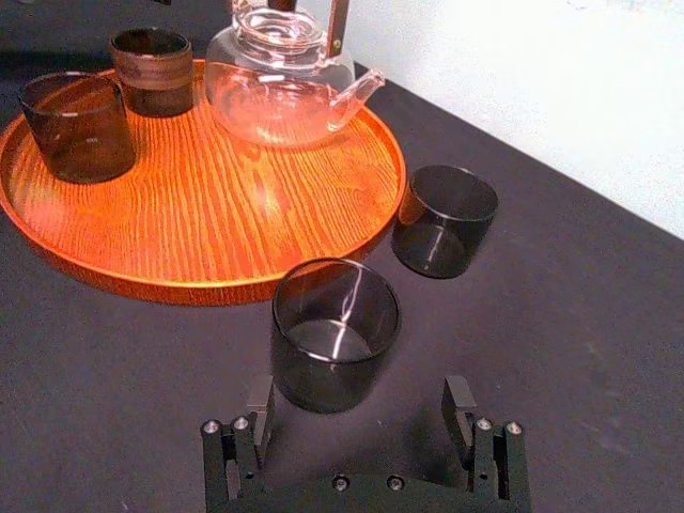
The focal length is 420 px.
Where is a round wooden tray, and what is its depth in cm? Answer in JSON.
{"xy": [215, 213], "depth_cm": 32.7}
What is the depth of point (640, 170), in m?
0.41
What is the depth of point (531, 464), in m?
0.23
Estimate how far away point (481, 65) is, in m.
0.48
